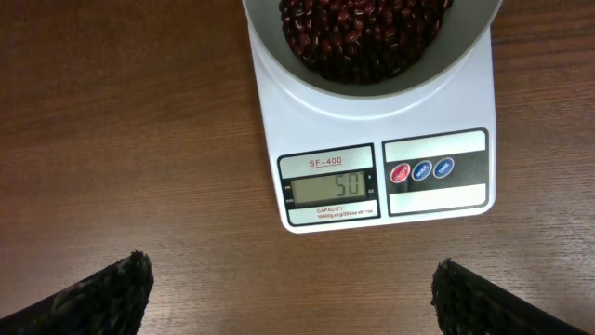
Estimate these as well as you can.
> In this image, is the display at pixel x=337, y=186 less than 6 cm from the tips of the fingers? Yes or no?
no
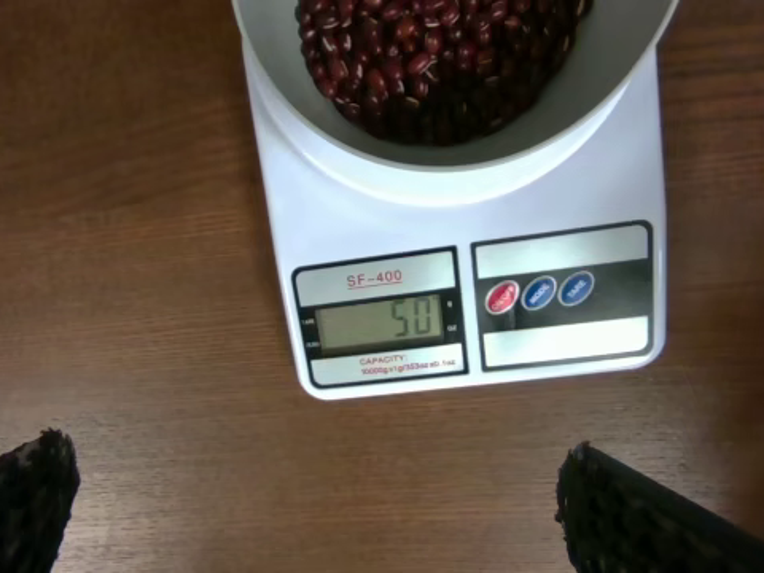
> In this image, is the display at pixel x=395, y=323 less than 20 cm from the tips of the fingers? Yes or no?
yes
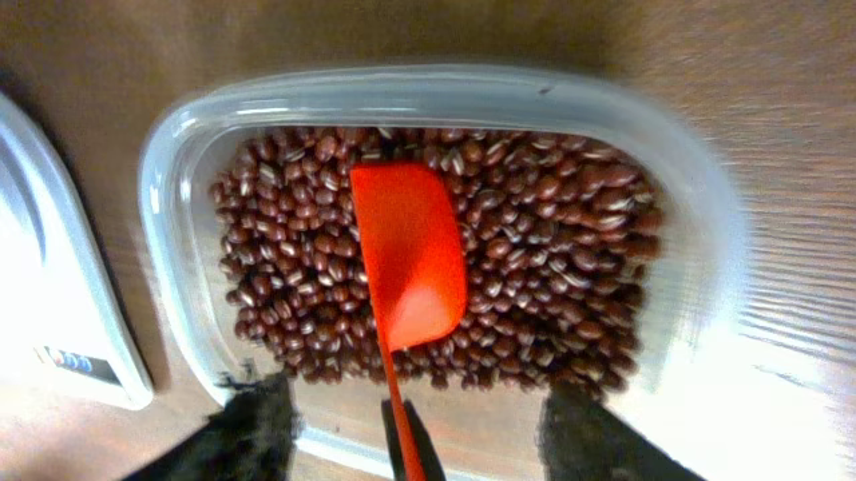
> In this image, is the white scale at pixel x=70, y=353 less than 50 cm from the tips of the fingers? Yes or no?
yes
